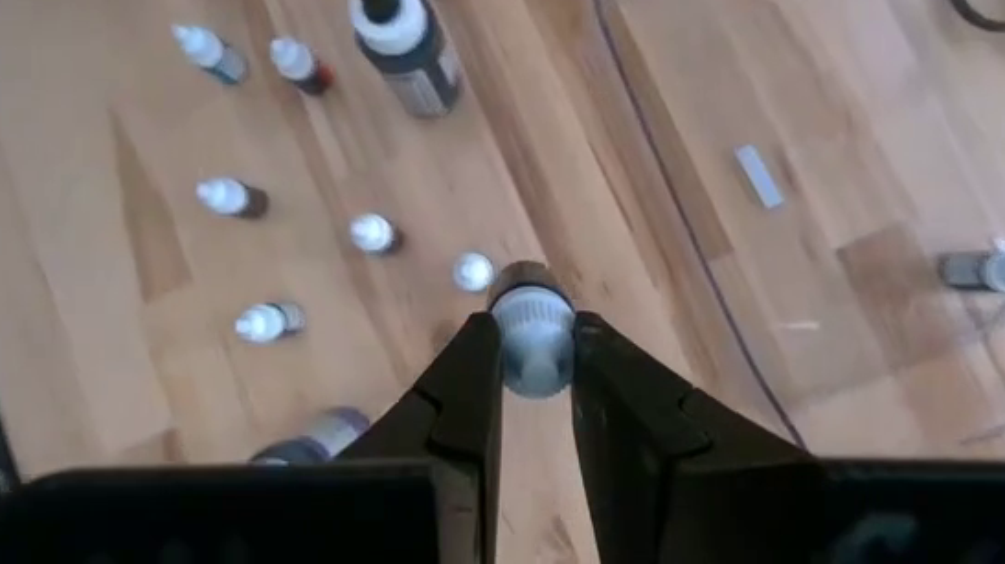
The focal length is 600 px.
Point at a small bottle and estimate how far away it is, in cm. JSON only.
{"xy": [212, 56], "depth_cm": 29.9}
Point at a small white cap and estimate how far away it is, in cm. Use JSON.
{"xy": [261, 324], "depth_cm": 27.7}
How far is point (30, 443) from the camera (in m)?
0.324
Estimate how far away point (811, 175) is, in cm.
29.8
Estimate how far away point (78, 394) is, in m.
0.323
